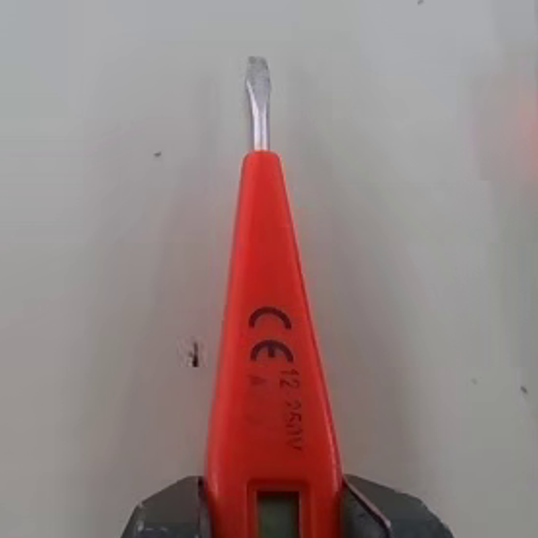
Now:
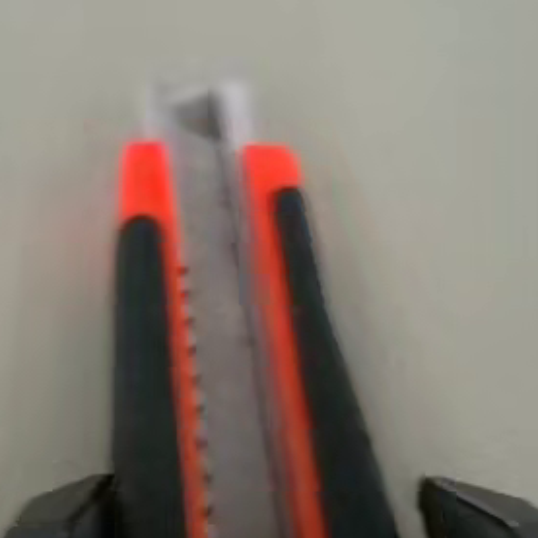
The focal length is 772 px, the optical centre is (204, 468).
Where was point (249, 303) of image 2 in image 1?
out of view
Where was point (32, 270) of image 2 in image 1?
[505, 175]
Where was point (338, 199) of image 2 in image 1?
out of view
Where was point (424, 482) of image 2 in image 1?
on the gripper
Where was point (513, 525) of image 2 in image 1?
on the gripper
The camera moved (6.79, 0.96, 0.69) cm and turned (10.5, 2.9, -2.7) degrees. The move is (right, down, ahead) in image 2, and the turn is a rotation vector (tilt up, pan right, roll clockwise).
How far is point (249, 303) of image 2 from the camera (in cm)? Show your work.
Match in image 1: out of view, so can't triangulate
Depth by eye ≈ 11.3 cm
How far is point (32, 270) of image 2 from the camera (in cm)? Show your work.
Match in image 1: (505, 175)
Lens distortion: too large to triangulate
Depth by eye ≈ 11.8 cm
